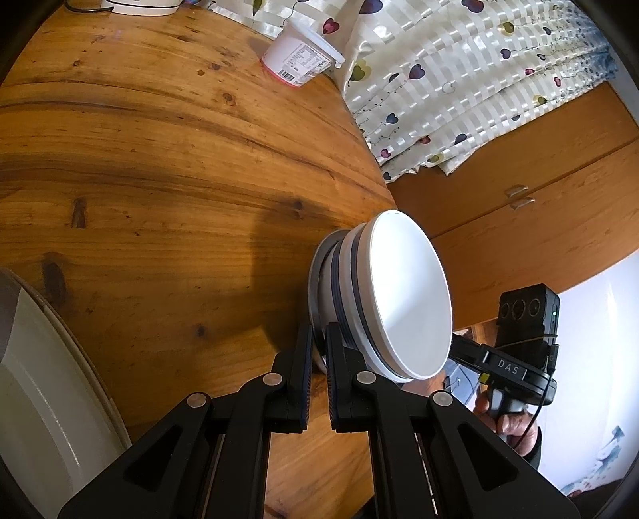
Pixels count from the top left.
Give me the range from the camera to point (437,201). 919 millimeters
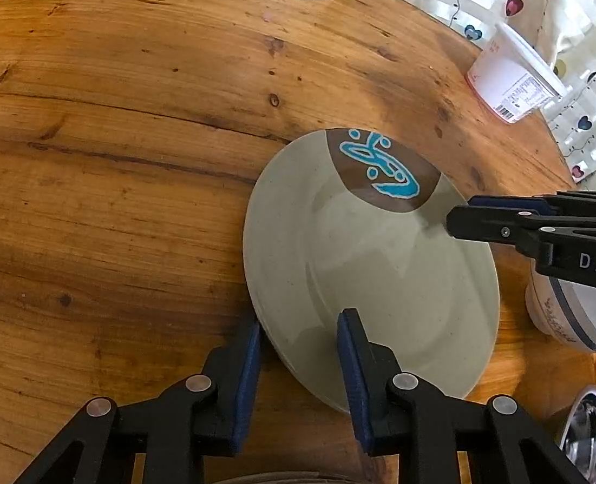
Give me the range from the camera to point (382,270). 156 millimeters
